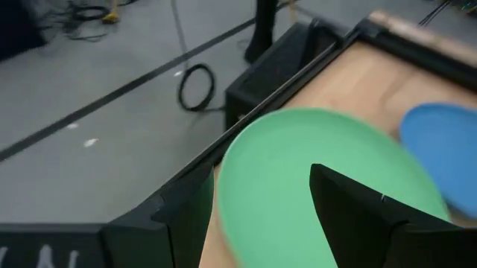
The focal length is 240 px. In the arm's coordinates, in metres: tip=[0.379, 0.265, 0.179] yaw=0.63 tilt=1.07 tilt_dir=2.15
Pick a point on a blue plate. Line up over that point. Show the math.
Blue plate: pixel (440, 123)
Where the gripper would land: below the picture
Offset right in the picture ≈ 0.327 m
Offset up in the picture ≈ 0.213 m
Picture right, in the arm's axes = (cos(yaw), sin(yaw)) = (cos(0.63), sin(0.63)) = (0.808, 0.589)
Picture up, in the arm's axes = (-sin(yaw), cos(yaw)) = (-0.589, 0.808)
Move = offset right * picture right + offset up * picture up = 0.327 * (0.808, 0.589) + 0.213 * (-0.589, 0.808) = (0.139, 0.365) m
Goal = tip + move = (0.379, 0.265) + (0.139, 0.365) = (0.518, 0.630) m
Distance to move = sqrt(0.139^2 + 0.365^2) = 0.391 m
Lined up before moving (within 0.02 m)? 0.391 >= 0.02, so no
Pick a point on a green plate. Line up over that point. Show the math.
Green plate: pixel (297, 138)
Where the gripper would land: below the picture
Offset right in the picture ≈ 0.082 m
Offset up in the picture ≈ 0.164 m
Picture right, in the arm's axes = (cos(yaw), sin(yaw)) = (cos(0.63), sin(0.63)) = (0.808, 0.589)
Picture up, in the arm's axes = (-sin(yaw), cos(yaw)) = (-0.589, 0.808)
Move = offset right * picture right + offset up * picture up = 0.082 * (0.808, 0.589) + 0.164 * (-0.589, 0.808) = (-0.030, 0.181) m
Goal = tip + move = (0.379, 0.265) + (-0.030, 0.181) = (0.349, 0.446) m
Distance to move = sqrt((-0.030)^2 + 0.181^2) = 0.183 m
Lined up before moving (within 0.02 m)? 0.183 >= 0.02, so no
